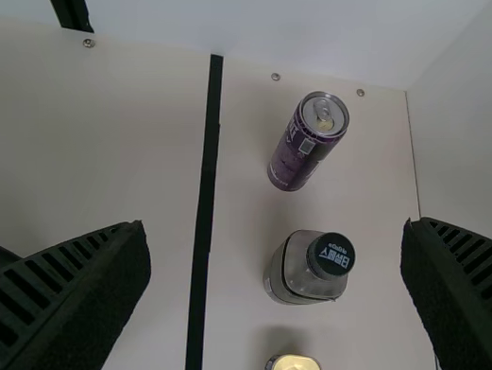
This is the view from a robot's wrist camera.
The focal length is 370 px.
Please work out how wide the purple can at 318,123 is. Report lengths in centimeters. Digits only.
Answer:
5.2
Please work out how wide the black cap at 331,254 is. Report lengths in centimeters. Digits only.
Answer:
4.1
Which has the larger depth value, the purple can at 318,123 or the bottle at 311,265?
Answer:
purple can
